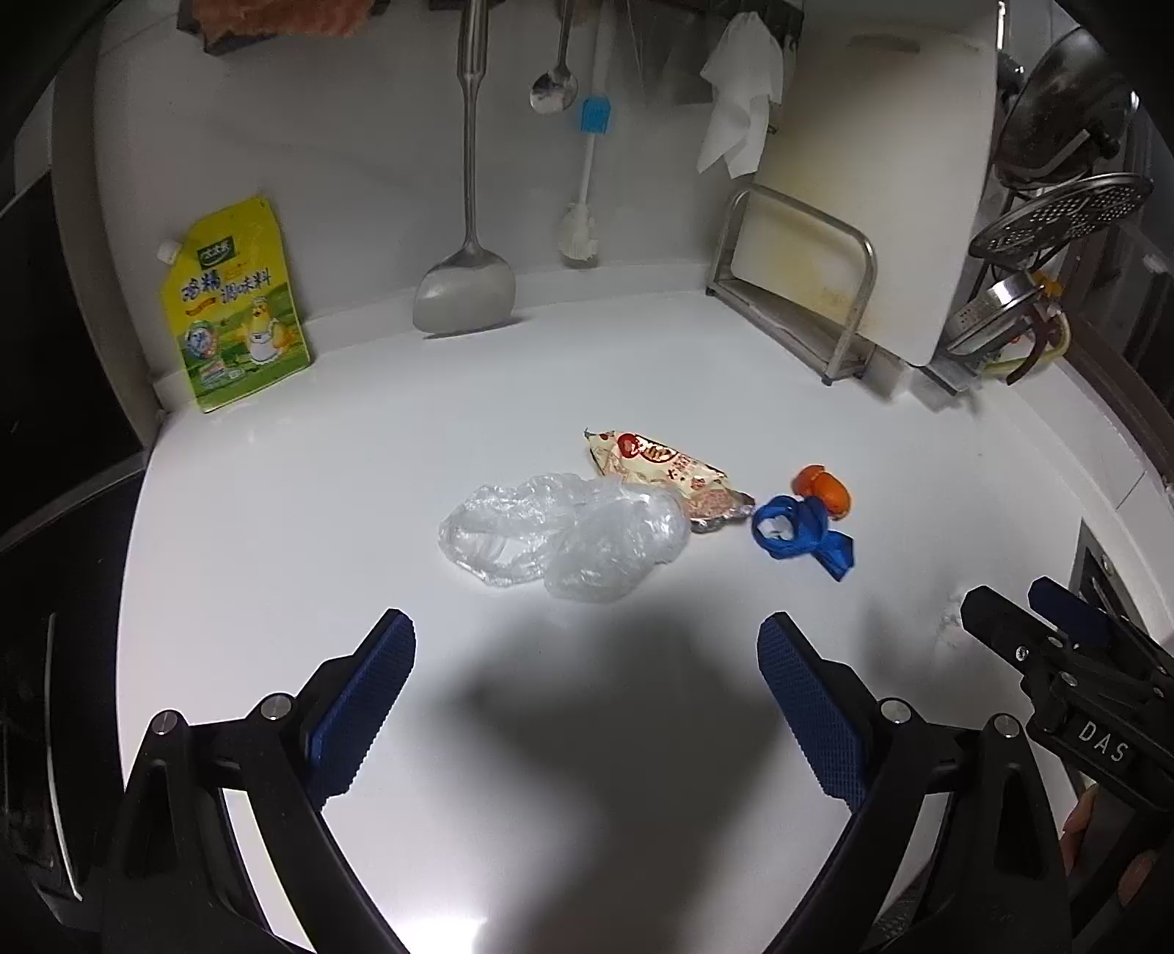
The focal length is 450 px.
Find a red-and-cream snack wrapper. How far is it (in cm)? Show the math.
Pixel: (629, 455)
Opposite edges: (597, 433), (738, 519)
Size in the image = √((738 - 597)² + (519 - 433)²) = 165 px
True size ≈ 10.4 cm
Depth = focal length · true size / size in the image = 450 · 10.4 / 165 = 28.4 cm
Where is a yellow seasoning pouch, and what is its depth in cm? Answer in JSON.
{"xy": [230, 310], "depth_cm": 28.0}
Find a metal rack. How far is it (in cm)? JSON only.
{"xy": [837, 352], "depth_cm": 39.5}
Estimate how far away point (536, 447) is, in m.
0.313
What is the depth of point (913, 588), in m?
0.259
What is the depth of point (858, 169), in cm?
30.3
